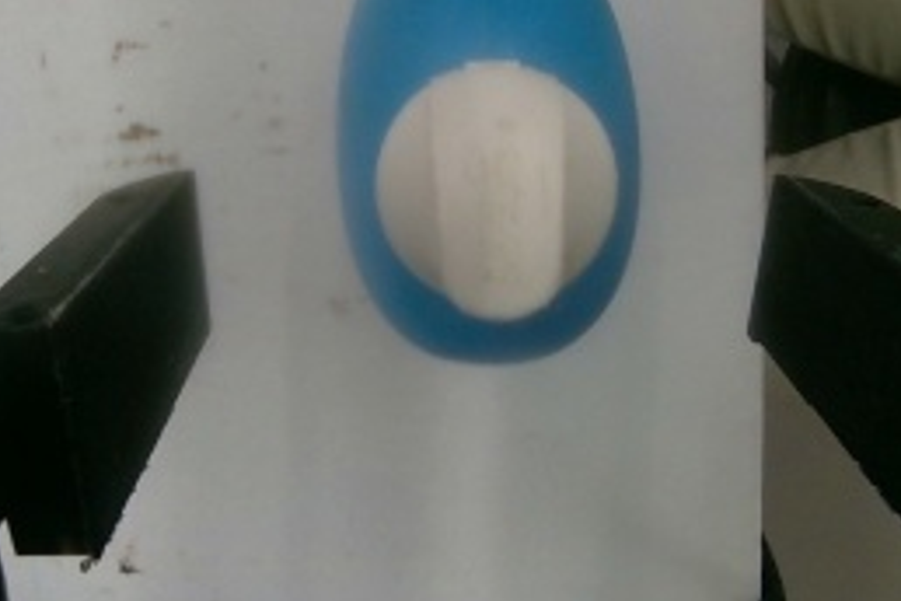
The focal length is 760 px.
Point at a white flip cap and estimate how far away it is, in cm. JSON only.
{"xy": [494, 176], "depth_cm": 9.6}
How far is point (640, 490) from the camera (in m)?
0.299
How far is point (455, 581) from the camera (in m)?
0.307
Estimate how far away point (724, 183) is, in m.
0.285
